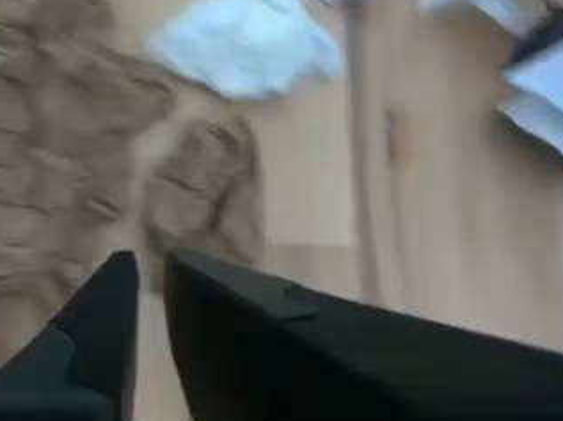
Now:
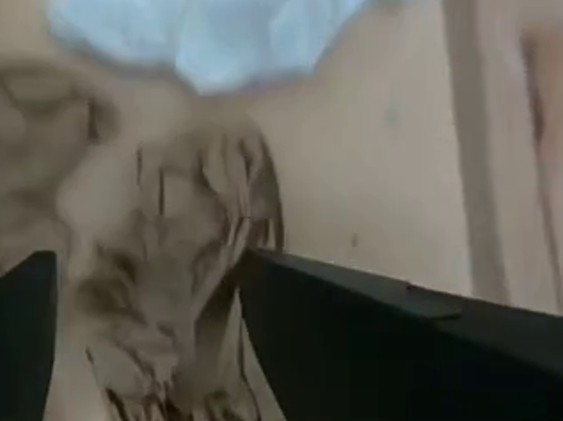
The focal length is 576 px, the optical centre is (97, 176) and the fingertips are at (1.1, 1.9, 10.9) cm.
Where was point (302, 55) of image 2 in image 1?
[278, 84]
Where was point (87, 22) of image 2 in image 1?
[169, 51]
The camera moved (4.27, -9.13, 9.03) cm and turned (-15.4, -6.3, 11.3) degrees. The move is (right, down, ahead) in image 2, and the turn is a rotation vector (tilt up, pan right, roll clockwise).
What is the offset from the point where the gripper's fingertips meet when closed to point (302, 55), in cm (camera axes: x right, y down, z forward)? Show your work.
Match in image 1: (278, 84)
Lens distortion: small
Without the rotation = (278, 84) rotated by (15.4, 6.3, -11.3) degrees = (330, -140)
Disparity in y = -140 − 55 = -195 px
Pixels from centre = -140 − 176 = -316 px
Depth = (focal length × move down − pixels from centre × move ahead) / disparity = (576 × (-9.13) − (-316) × 9.03) / (-195) = (-5258.88 − (-2853.48)) / (-195) = -2405.4 / (-195) = 12.3 cm
Right of the camera = (x − centre x) × depth / focal length = (302 − 97) × 12.3 / 576 = 4.4 cm
Down from the camera = (y − centre y) × depth / focal length = (55 − 176) × 12.3 / 576 = -2.6 cm
Offset = (right, down, depth) − fingertips = (4.4, -2.6, 12.3) − (1.1, 1.9, 10.9) = (3.3, -4.5, 1.4) cm
Between the fingers? no
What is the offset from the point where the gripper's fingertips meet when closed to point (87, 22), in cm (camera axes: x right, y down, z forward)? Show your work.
Match in image 1: (169, 51)
Lens distortion: small
Without the rotation = (169, 51) rotated by (15.4, 6.3, -11.3) degrees = (200, -150)
Disparity in y = -150 − 22 = -172 px
Pixels from centre = -150 − 176 = -326 px
Depth = (focal length × move down − pixels from centre × move ahead) / disparity = (576 × (-9.13) − (-326) × 9.03) / (-172) = (-5258.88 − (-2943.78)) / (-172) = -2315.1 / (-172) = 13.5 cm
Right of the camera = (x − centre x) × depth / focal length = (87 − 97) × 13.5 / 576 = -0.2 cm
Down from the camera = (y − centre y) × depth / focal length = (22 − 176) × 13.5 / 576 = -3.6 cm
Offset = (right, down, depth) − fingertips = (-0.2, -3.6, 13.5) − (1.1, 1.9, 10.9) = (-1.3, -5.5, 2.6) cm
Between the fingers? no
